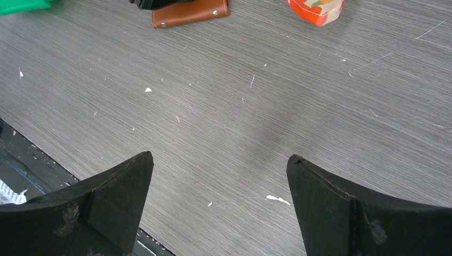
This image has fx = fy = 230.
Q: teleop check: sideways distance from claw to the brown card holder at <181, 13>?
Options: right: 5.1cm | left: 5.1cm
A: left: 5.1cm
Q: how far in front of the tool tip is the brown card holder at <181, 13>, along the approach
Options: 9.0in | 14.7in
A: 9.0in
